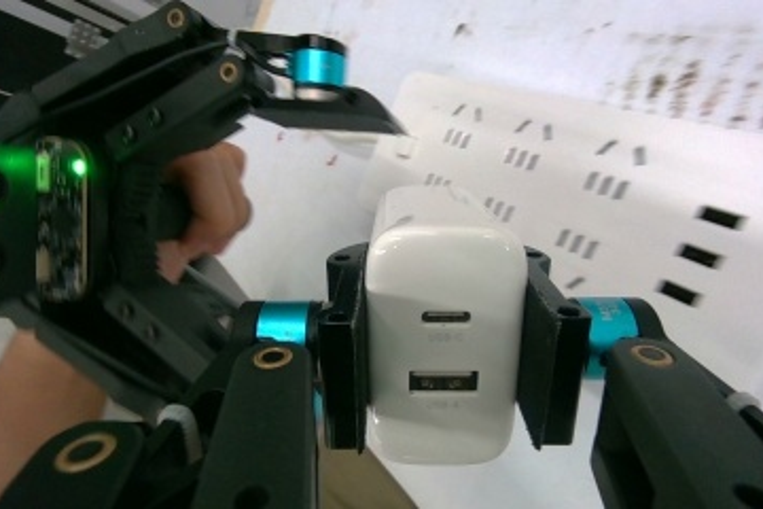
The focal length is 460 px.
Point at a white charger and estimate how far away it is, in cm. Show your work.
Pixel: (446, 259)
Edge pixels: (369, 325), (520, 325)
Size in the image = 520 - 369 = 151 px
Actual size ≈ 2.9 cm
Distance = focal length * actual size / size in the image = 460 * 2.9 / 151 = 8.8 cm
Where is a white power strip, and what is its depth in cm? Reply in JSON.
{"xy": [675, 208], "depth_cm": 15.9}
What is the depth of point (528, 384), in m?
0.09
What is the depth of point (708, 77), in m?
0.19
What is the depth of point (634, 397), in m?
0.06
